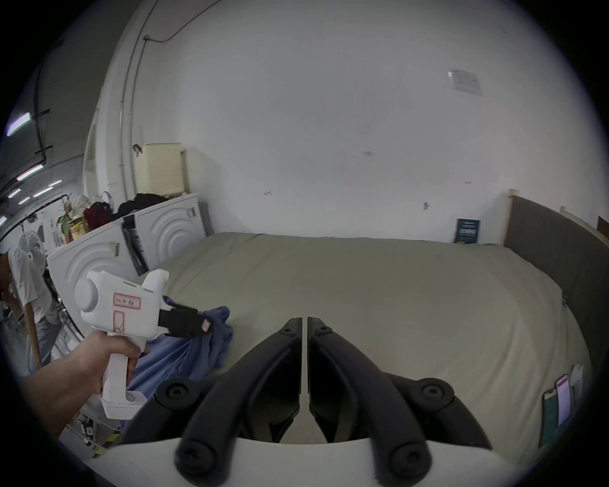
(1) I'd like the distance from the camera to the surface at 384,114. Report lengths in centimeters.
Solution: 74.0 cm from the camera.
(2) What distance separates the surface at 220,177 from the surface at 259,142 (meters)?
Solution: Roughly 0.437 m in a straight line.
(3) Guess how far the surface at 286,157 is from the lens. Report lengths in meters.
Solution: Somewhere near 1.020 m.
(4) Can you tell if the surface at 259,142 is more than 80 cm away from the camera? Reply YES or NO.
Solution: YES
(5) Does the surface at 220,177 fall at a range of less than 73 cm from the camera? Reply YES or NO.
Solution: NO
